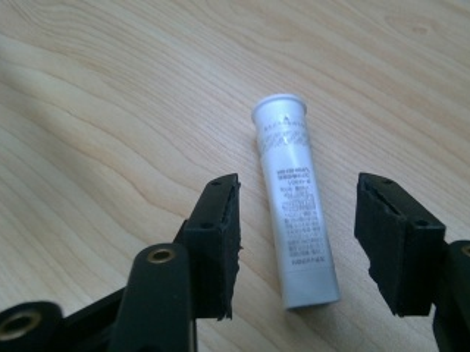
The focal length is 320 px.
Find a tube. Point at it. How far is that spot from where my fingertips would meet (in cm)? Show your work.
Where the fingertips would meet: at (296, 194), depth ≈ 11.2 cm
Tube: at (294, 201), depth ≈ 12.4 cm
Forward = object depth − fingertip depth = 12.4 − 11.2 = 1.2 cm
Right of the fingertips ≈ 0.0 cm
Down from the fingertips ≈ 0.3 cm
Total distance = √(forward² + right² + down²) = √(1.2² + 0.0² + 0.3²) = 1.2 cm
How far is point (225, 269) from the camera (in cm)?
7.3
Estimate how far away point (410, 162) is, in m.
0.16
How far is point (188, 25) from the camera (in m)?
0.20
